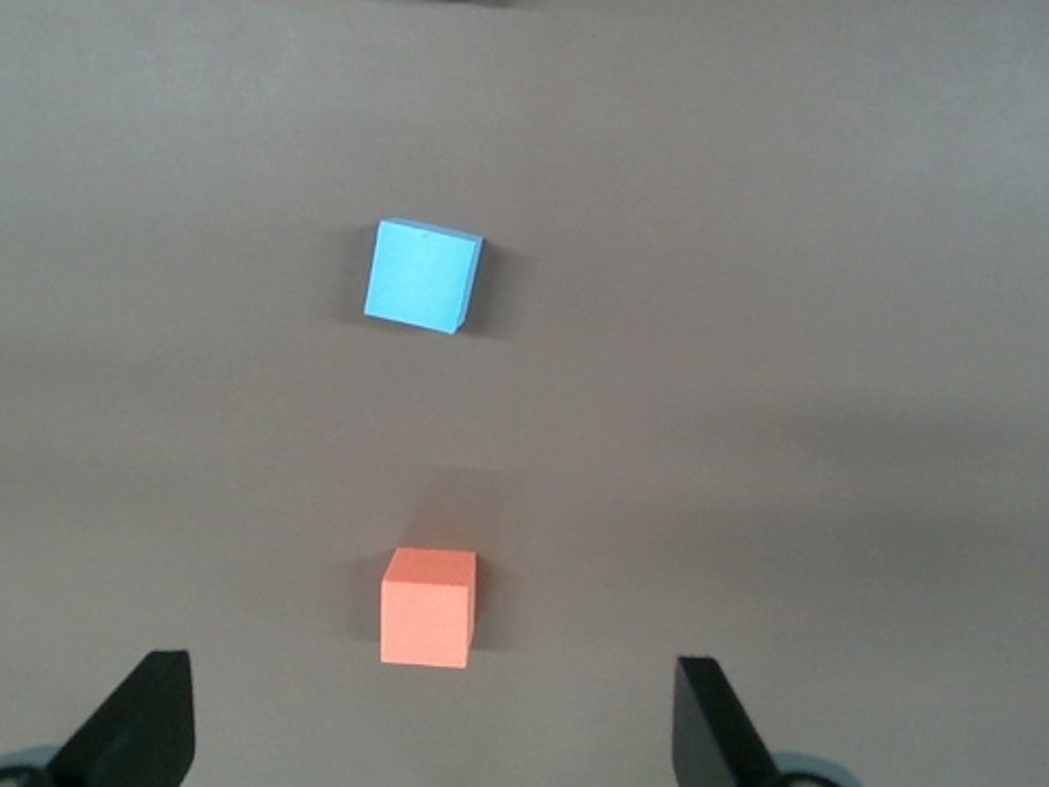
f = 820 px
Operator: Quick one: is the orange block under 4.9 in wide?
A. No
B. Yes
Robot: B. Yes
